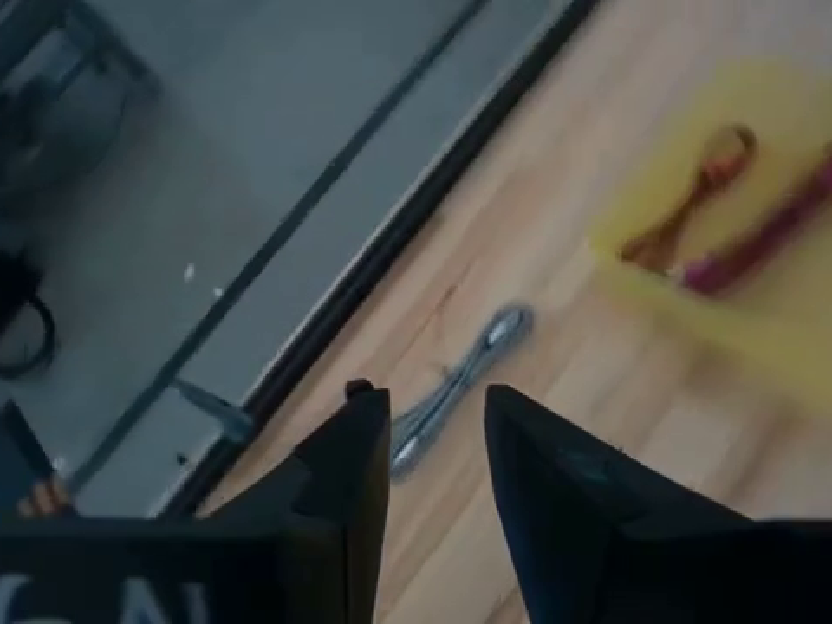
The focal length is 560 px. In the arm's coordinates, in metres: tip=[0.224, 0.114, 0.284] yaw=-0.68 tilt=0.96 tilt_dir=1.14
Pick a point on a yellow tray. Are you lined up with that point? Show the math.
Yellow tray: at (831, 321)
Going straight down, the gripper lands at: (575, 592)
Gap right in the picture ≈ 0.189 m
Gap up in the picture ≈ 0.150 m
Picture right, in the arm's axes = (cos(yaw), sin(yaw)) = (cos(-0.68), sin(-0.68)) = (0.778, -0.629)
Picture up, in the arm's axes = (-sin(yaw), cos(yaw)) = (0.629, 0.778)
Move = gap right × picture right + gap up × picture up = 0.189 × (0.778, -0.629) + 0.150 × (0.629, 0.778) = (0.241, -0.002) m
Goal = tip + move = (0.224, 0.114) + (0.241, -0.002) = (0.465, 0.112) m
Distance to move = √(0.241² + (-0.002)²) = 0.241 m
Lined up (within 0.02 m)? 0.241 ≥ 0.02, so no
